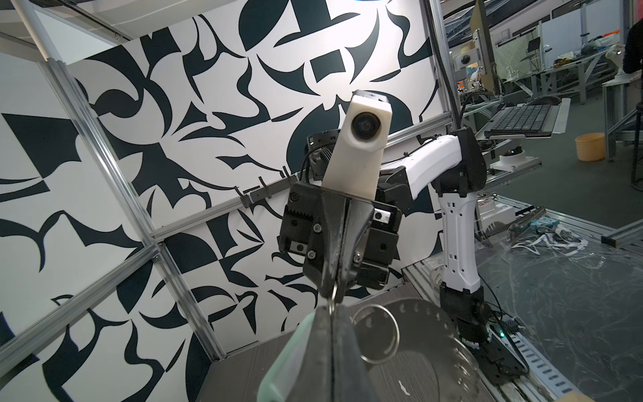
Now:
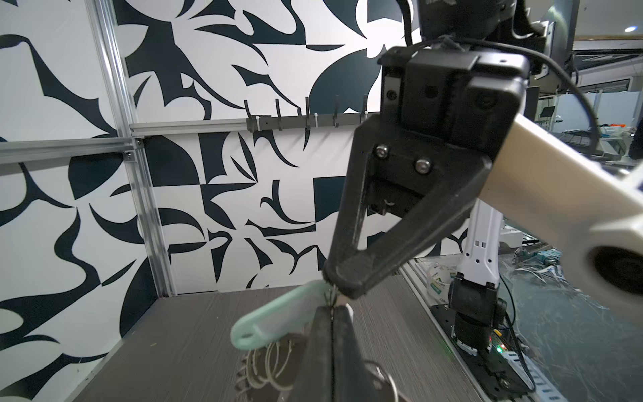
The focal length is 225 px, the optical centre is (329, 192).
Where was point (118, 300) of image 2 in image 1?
[181, 378]
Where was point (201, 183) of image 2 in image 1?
[219, 258]
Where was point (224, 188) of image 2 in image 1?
[238, 256]
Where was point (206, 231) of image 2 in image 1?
[234, 296]
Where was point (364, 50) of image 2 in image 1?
[321, 106]
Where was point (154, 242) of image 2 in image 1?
[195, 317]
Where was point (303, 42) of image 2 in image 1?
[268, 118]
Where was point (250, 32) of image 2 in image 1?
[223, 127]
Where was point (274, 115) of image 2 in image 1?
[261, 186]
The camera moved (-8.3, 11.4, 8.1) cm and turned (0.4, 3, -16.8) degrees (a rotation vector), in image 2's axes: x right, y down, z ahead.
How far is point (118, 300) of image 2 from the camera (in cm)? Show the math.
Same point in image 1: (181, 378)
Lens distortion: small, but non-square pixels can throw off triangulation
Estimated depth ≈ 54.4 cm
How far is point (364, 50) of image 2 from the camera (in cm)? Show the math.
Same point in image 1: (321, 106)
Lens distortion: small, but non-square pixels can throw off triangulation
Estimated depth ≈ 60.6 cm
